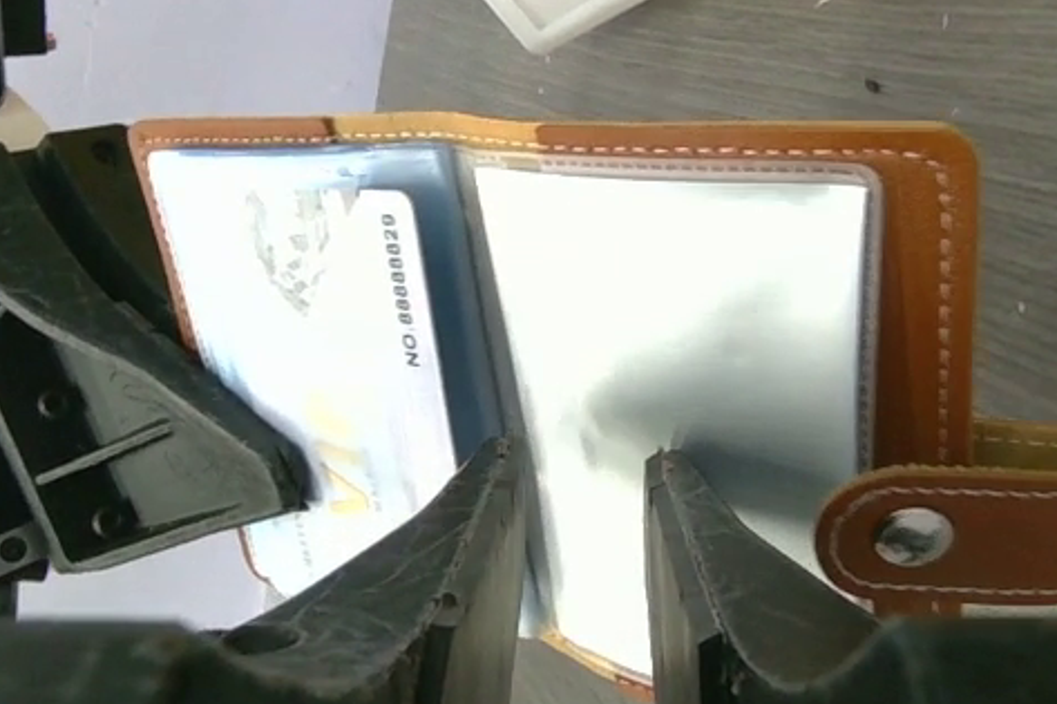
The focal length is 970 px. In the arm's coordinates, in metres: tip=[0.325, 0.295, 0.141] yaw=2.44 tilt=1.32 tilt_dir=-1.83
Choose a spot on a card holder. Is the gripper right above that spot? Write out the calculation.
Card holder: pixel (962, 521)
Where the gripper would land: (599, 461)
Offset right in the picture ≈ 0.053 m
Offset up in the picture ≈ -0.010 m
Picture right, in the arm's axes = (cos(yaw), sin(yaw)) = (cos(2.44), sin(2.44)) = (-0.764, 0.645)
Picture up, in the arm's axes = (-sin(yaw), cos(yaw)) = (-0.645, -0.764)
Move = offset right × picture right + offset up × picture up = 0.053 × (-0.764, 0.645) + (-0.010) × (-0.645, -0.764) = (-0.034, 0.042) m
New position = tip + move = (0.325, 0.295) + (-0.034, 0.042) = (0.291, 0.337) m
Length of the move = √((-0.034)² + 0.042²) = 0.054 m
Lined up (within 0.02 m)? 0.054 ≥ 0.02, so no
